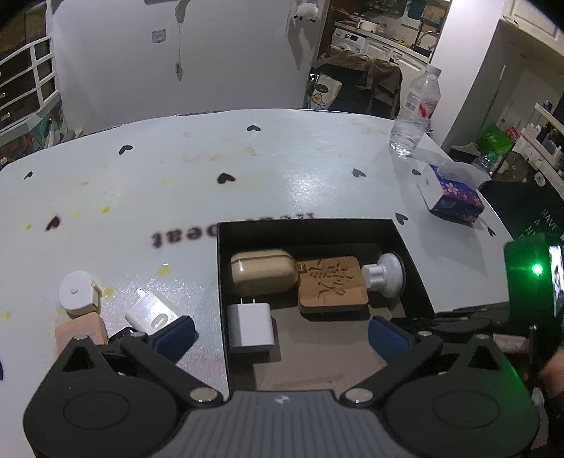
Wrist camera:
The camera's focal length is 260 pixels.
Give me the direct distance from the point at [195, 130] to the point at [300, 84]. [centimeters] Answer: around 83.6 cm
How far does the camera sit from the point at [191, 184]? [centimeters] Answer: around 36.5 cm
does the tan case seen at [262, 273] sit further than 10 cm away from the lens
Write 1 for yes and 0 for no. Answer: 1
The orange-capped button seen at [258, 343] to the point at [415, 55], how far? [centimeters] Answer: not visible
